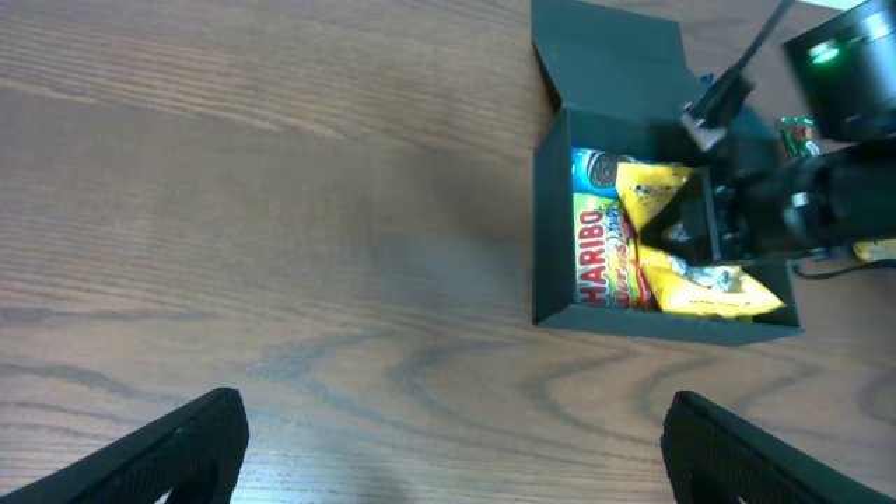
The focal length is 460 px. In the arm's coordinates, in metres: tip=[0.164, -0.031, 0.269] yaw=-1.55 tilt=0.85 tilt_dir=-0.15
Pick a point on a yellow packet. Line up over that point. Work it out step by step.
Yellow packet: at (710, 291)
Going straight down, the gripper lands at: (382, 428)
Offset right in the picture ≈ 0.253 m
Offset up in the picture ≈ 0.104 m
Picture right, in the arm's axes = (cos(yaw), sin(yaw)) = (cos(-1.55), sin(-1.55)) = (0.021, -1.000)
Picture up, in the arm's axes = (-sin(yaw), cos(yaw)) = (1.000, 0.021)
Move = offset right × picture right + offset up × picture up = 0.253 × (0.021, -1.000) + 0.104 × (1.000, 0.021) = (0.109, -0.251) m
New position = tip + move = (0.164, -0.031) + (0.109, -0.251) = (0.273, -0.282) m
Length of the move = √(0.109² + (-0.251)²) = 0.274 m
Lined up already (within 0.02 m)? 0.274 ≥ 0.02, so no
